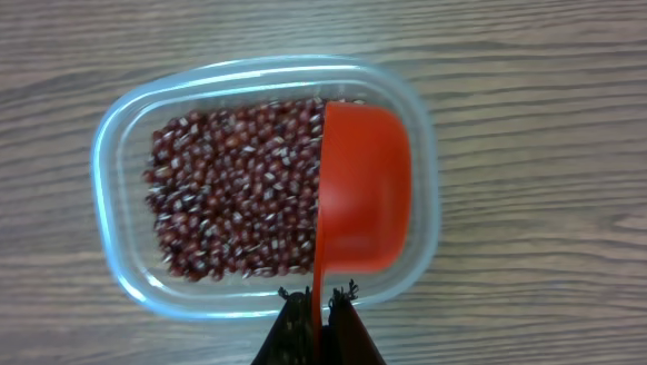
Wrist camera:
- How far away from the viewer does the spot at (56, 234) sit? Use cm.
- 24.5cm
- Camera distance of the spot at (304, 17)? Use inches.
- 8.9in
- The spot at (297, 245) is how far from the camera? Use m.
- 0.198m
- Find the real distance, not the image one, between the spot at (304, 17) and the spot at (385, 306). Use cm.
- 19.7cm
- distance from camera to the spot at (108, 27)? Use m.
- 0.230m
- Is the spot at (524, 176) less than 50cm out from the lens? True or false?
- true
